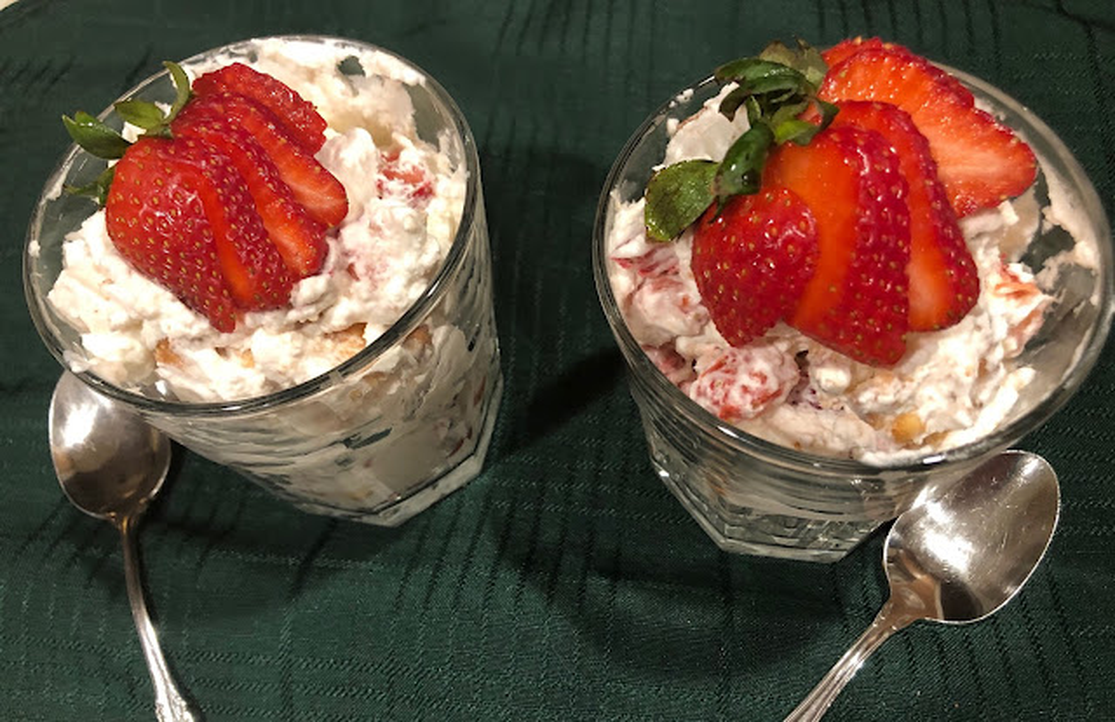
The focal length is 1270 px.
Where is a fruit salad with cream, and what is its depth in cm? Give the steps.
Location: (286, 271)
Endpoints: (126, 100), (474, 476)
Apparent size = sqrt((474 - 126)**2 + (476 - 100)**2) = 512 px
Real size ~ 9.4 cm
Distance = focal length * real size / apparent size = 1270 * 9.4 / 512 = 23.3 cm
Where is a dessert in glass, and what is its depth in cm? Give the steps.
Location: (844, 288)
Endpoints: (648, 438), (1049, 131)
Apparent size = sqrt((1049 - 648)**2 + (438 - 131)**2) = 505 px
Real size ~ 8.6 cm
Distance = focal length * real size / apparent size = 1270 * 8.6 / 505 = 21.6 cm
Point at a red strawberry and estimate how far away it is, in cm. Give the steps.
Location: (852, 241)
Endpoints: (835, 128), (870, 363)
Apparent size = sqrt((870 - 835)**2 + (363 - 128)**2) = 238 px
Real size ~ 3.8 cm
Distance = focal length * real size / apparent size = 1270 * 3.8 / 238 = 20.3 cm
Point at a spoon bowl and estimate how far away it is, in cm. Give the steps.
Location: (103, 452)
Endpoints: (56, 386), (145, 506)
Apparent size = sqrt((145 - 56)**2 + (506 - 386)**2) = 149 px
Real size ~ 3.4 cm
Distance = focal length * real size / apparent size = 1270 * 3.4 / 149 = 29.0 cm
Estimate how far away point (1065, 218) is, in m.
0.23
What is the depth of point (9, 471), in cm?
29.0
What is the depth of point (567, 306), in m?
0.30
